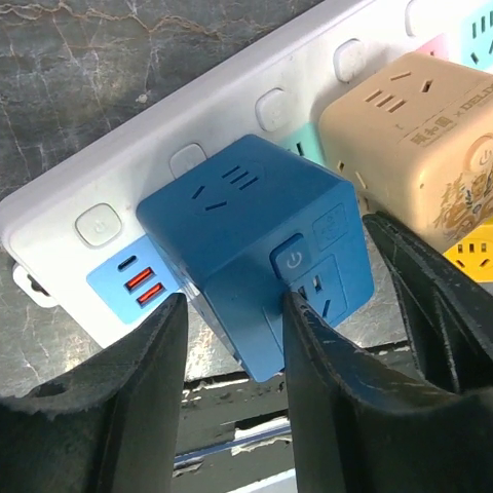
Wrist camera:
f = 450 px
Operator: How much left-right adjustment before the fingers are lined up with the yellow plug at (425,130)?
Robot: Right: 6.6 cm.
Operator: What's the distance between the gripper's fingertips and the blue cube plug at (251,223)?
Robot: Approx. 2.9 cm.
Operator: Would the gripper still be short of the yellow plug at (425,130) after advancing 7 cm in the direction it points? Write 1 for yes and 0 for no.
Robot: 0
